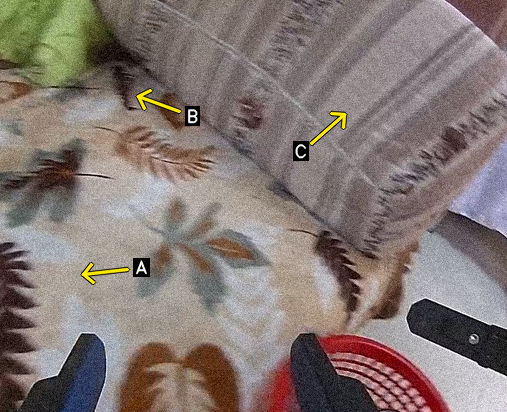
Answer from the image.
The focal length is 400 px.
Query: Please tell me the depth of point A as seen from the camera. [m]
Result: 0.312 meters.
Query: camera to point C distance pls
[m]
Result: 0.471 meters.
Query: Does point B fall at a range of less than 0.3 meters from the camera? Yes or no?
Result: No.
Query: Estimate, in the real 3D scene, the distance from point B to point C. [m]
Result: 0.392 meters.
